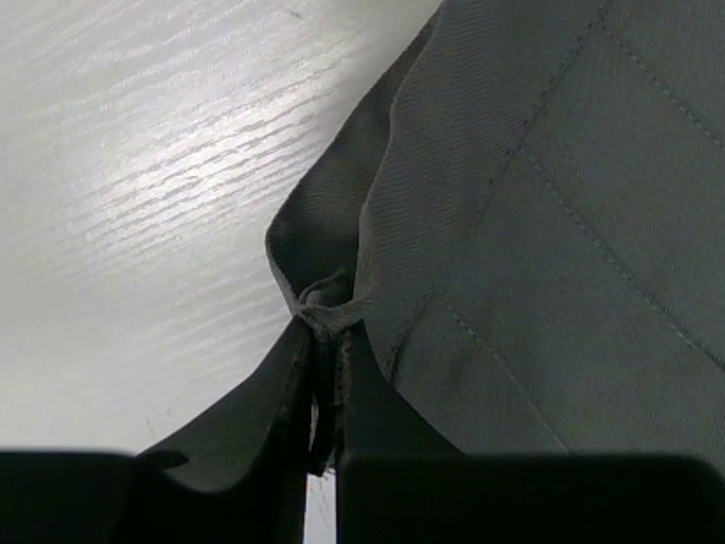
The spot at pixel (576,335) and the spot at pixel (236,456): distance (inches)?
5.7
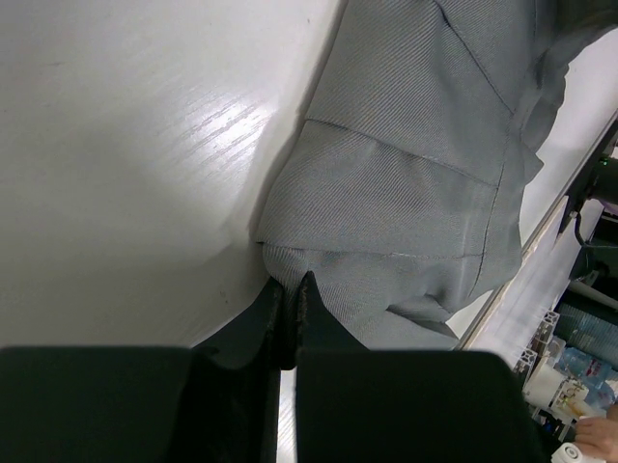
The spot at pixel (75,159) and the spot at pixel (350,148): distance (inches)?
3.2
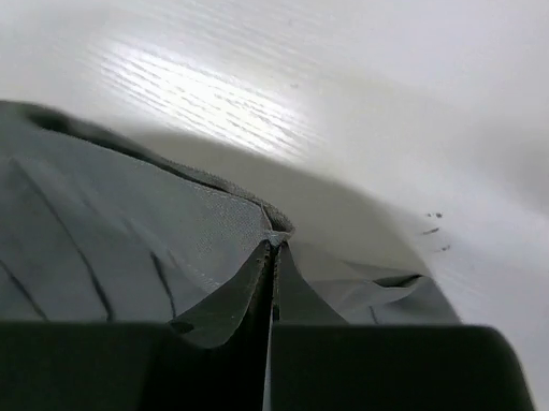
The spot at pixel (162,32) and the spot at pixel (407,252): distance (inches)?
8.8
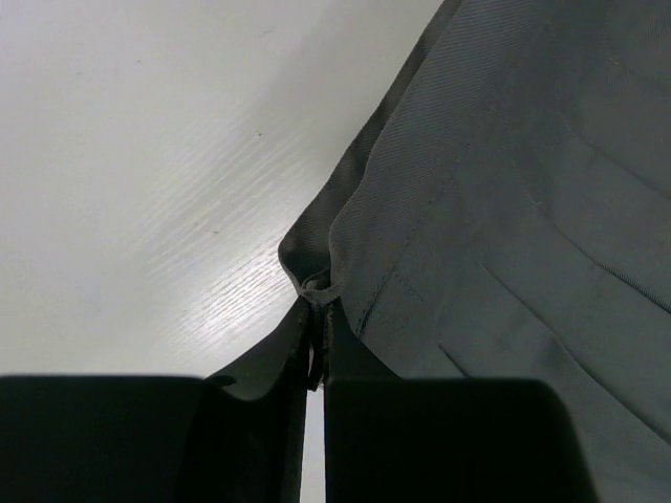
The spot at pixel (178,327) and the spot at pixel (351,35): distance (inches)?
8.1
